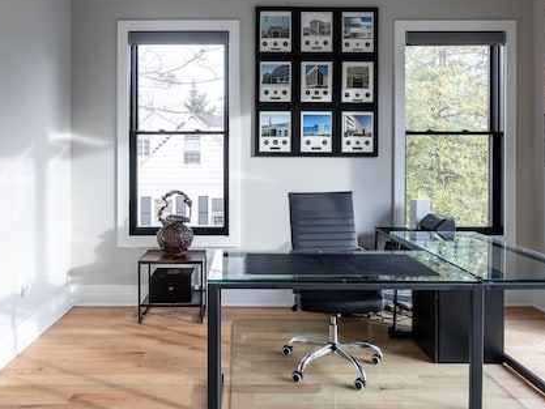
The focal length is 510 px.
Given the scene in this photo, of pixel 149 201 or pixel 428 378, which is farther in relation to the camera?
pixel 149 201

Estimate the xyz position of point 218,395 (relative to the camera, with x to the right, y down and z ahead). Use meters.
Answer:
(-0.24, 0.84, 2.26)

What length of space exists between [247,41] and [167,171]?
1.31 metres

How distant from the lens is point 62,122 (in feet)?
13.5

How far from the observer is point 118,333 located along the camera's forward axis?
3707 millimetres

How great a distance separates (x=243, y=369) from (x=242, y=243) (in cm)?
146

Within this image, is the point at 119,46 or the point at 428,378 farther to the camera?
the point at 119,46

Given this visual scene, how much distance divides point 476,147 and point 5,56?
3711 millimetres

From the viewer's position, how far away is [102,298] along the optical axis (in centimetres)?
438

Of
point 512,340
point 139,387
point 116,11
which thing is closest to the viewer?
point 139,387

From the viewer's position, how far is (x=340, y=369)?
3.08m

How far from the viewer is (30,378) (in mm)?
2952

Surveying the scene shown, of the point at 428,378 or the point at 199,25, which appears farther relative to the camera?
the point at 199,25

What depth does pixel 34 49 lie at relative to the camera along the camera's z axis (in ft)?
11.6

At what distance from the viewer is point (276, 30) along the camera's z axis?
14.0 ft

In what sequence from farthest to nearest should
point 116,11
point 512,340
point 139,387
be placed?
1. point 116,11
2. point 512,340
3. point 139,387

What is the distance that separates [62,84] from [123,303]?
6.23 ft

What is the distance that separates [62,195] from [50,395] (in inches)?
73.4

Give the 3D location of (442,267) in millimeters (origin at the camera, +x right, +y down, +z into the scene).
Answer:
(841, 309, 2528)

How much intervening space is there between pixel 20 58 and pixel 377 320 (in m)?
3.20

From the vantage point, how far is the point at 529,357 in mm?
3288

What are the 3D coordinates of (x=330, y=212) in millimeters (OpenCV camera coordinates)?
(390, 52, 3454)

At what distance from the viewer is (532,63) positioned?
433cm
